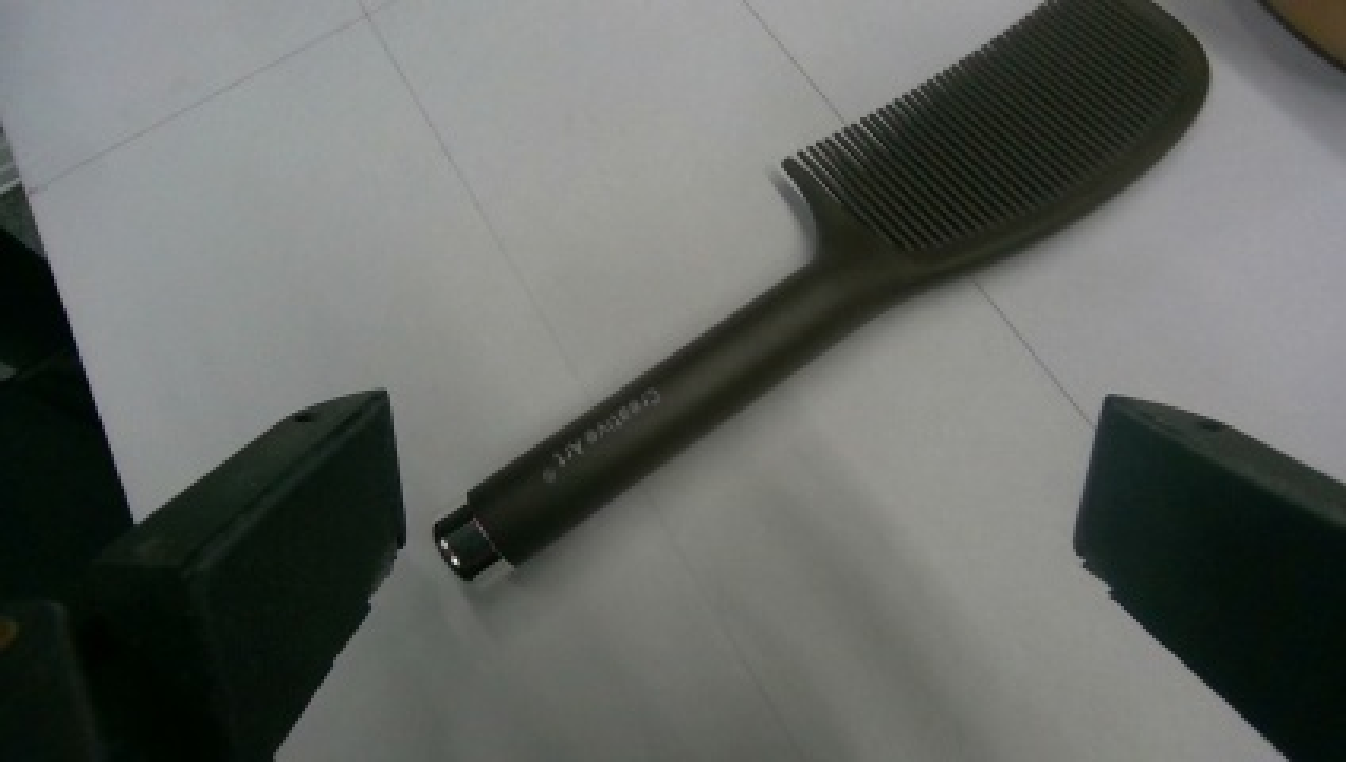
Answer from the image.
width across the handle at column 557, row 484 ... 1.7 centimetres
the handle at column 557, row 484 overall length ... 10.8 centimetres
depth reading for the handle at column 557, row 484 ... 13.9 centimetres
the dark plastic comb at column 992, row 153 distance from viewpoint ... 16.5 centimetres
